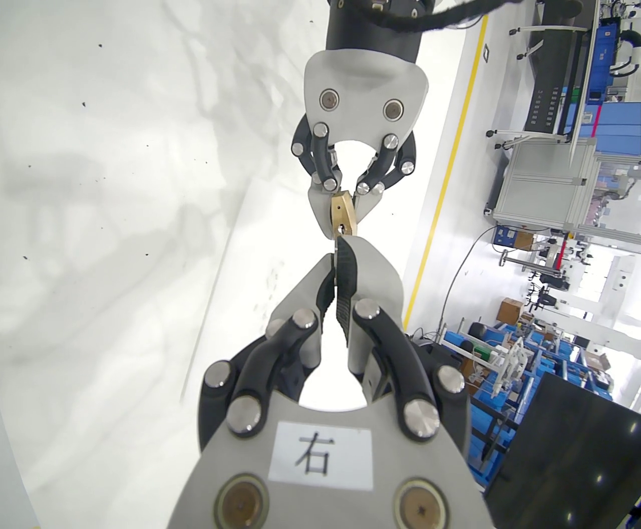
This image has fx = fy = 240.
[INFO] viewer distance to the surface at <112, 322>: 23 cm
[INFO] the surface at <127, 101> / the surface at <570, 361> distance: 693 cm
[INFO] range to the surface at <127, 101>: 19 cm
[INFO] the surface at <112, 322>–the surface at <199, 78> distance: 26 cm
